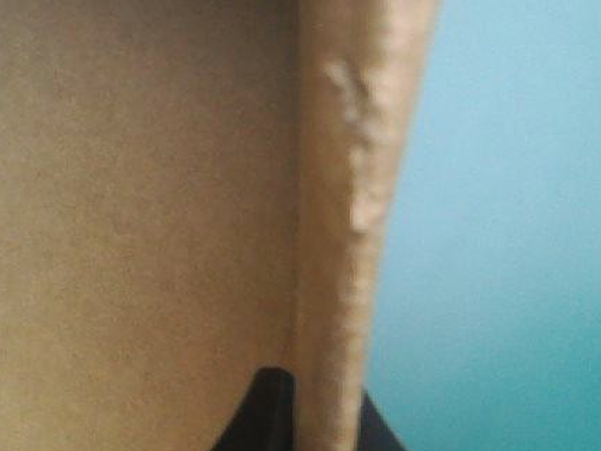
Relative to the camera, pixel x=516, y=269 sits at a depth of 9.9 in.
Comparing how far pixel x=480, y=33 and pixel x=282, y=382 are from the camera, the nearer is pixel x=282, y=382.
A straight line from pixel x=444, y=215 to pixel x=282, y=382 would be 5.9 in long.
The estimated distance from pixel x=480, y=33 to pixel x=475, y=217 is 2.5 in.
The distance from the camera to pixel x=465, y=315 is 9.9 in.
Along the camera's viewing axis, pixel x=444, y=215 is 9.8 in out.
